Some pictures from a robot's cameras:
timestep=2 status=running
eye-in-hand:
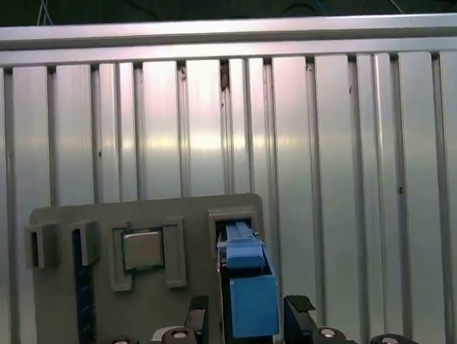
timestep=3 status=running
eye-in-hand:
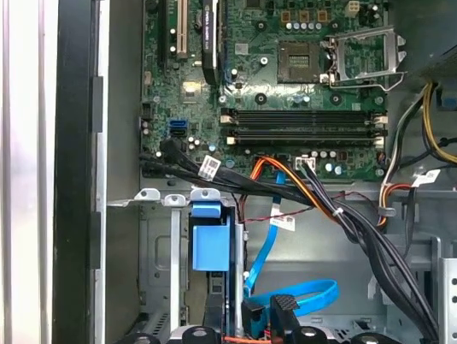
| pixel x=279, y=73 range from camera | 34.2 cm. |
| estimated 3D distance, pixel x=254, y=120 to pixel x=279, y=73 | 5.6 cm. |
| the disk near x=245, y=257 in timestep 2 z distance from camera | 14.7 cm. |
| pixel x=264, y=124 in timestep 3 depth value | 33.4 cm. |
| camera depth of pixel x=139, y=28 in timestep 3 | 33.3 cm. |
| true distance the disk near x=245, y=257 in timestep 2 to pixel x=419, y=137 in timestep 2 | 25.1 cm. |
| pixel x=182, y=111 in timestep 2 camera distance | 31.8 cm. |
